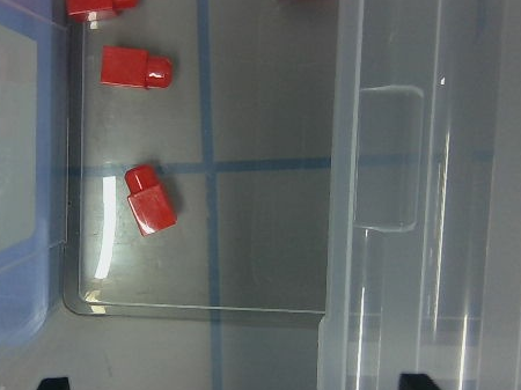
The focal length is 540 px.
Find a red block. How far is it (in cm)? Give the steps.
Location: (152, 208)
Edges: (135, 167), (160, 229)
Size in the image = sqrt((160 - 135)^2 + (229 - 167)^2) = 67 px
Real size ≈ 5.7 cm
Distance = focal length * real size / size in the image = 540 * 5.7 / 67 = 45.9 cm
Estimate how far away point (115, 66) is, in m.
0.44
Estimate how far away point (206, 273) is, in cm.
49.3
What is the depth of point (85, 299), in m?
0.50
